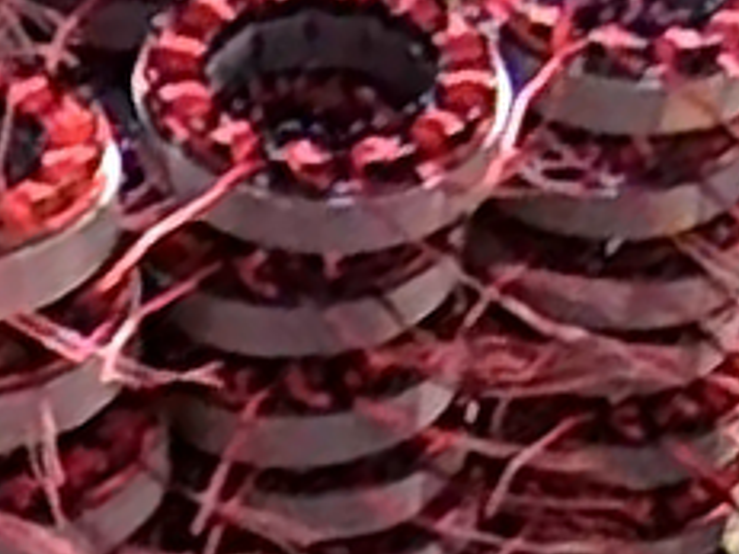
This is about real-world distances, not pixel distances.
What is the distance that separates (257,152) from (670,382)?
16.6 cm

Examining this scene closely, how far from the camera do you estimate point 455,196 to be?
0.473 metres

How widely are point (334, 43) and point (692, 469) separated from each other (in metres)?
0.167

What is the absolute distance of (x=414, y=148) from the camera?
1.568ft

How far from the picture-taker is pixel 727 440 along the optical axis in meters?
0.599

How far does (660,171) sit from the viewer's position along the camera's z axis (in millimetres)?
546

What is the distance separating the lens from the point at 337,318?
0.479 meters

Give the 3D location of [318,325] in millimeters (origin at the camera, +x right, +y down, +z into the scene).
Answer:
(-12, 11, 486)

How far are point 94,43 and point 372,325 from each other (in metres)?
0.156

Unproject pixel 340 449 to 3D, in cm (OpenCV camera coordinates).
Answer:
(-0.7, 4.3, 51.0)

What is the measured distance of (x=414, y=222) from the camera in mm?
475

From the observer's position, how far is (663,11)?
57.2 cm

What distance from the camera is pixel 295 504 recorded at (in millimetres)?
516

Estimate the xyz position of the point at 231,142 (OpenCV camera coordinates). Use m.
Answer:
(-0.031, -0.030, 0.475)

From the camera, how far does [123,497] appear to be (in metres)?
0.472
